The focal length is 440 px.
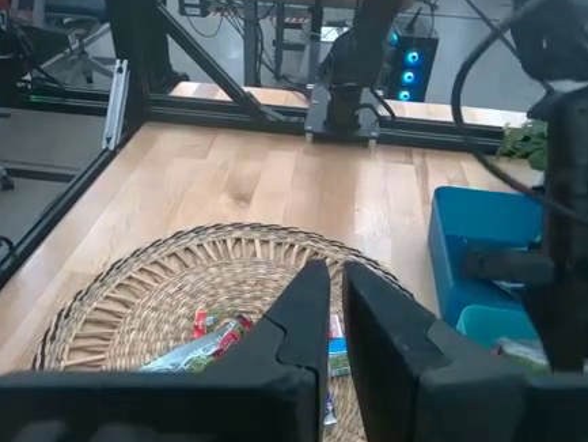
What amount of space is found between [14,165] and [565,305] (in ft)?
8.204

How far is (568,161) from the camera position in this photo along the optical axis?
0.936ft

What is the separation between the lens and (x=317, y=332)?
0.071m

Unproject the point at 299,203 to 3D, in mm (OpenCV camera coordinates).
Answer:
(8, -25, 621)

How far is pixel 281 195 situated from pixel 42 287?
0.319m

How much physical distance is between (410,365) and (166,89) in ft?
2.776

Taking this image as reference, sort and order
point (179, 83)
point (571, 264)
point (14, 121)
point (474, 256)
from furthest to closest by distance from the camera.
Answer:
1. point (14, 121)
2. point (179, 83)
3. point (474, 256)
4. point (571, 264)

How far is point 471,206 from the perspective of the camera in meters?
0.551

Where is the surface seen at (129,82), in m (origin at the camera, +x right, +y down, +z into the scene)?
(-0.280, -0.236, 0.747)

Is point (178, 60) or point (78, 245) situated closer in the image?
point (78, 245)

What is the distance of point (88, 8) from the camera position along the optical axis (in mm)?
2627

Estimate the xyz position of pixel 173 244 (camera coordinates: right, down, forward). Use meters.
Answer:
(-0.143, 0.027, 0.522)

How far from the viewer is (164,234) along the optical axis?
550mm

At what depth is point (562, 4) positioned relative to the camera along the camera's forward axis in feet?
0.971

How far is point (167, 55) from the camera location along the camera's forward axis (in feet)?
2.561

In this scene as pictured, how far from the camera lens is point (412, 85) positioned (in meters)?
2.919

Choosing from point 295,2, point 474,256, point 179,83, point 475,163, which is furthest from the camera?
point 295,2

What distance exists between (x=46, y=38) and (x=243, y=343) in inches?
134.52

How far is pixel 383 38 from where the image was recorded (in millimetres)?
612

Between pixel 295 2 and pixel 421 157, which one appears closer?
pixel 421 157

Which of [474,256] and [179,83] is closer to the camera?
[474,256]

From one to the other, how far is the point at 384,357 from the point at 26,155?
2638mm

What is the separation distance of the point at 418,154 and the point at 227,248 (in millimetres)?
403
